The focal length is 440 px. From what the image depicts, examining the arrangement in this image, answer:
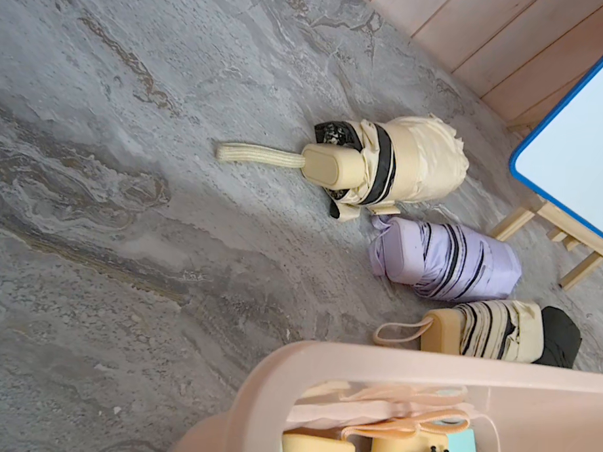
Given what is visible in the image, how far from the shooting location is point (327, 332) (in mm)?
314

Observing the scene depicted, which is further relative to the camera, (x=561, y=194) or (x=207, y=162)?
(x=561, y=194)

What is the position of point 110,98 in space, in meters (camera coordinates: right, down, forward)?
(-0.109, -0.068, 0.289)

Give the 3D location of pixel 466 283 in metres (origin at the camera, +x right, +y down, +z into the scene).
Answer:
(0.146, 0.048, 0.369)

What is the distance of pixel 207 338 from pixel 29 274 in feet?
0.301

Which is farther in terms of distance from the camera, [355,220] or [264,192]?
[355,220]

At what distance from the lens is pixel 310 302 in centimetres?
31.5

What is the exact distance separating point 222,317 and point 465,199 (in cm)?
31.0

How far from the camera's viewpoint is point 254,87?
355 millimetres

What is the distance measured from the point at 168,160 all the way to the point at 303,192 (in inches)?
3.89

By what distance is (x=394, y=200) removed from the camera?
1.199 feet

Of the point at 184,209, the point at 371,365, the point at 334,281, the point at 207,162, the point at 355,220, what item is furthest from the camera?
the point at 355,220

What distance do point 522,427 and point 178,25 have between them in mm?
363

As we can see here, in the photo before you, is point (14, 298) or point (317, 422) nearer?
point (14, 298)

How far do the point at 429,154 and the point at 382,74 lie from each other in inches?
5.11

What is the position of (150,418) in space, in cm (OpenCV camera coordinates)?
(-7.8, 9.6, 23.7)

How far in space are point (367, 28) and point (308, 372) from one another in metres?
0.411

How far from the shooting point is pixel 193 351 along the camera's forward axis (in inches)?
10.26

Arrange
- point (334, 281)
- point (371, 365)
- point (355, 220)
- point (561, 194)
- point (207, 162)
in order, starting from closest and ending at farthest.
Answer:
point (371, 365)
point (207, 162)
point (334, 281)
point (355, 220)
point (561, 194)

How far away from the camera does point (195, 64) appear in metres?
0.331

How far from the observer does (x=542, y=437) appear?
0.283m

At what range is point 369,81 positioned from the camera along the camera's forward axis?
0.440 meters

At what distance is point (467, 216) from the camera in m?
0.461
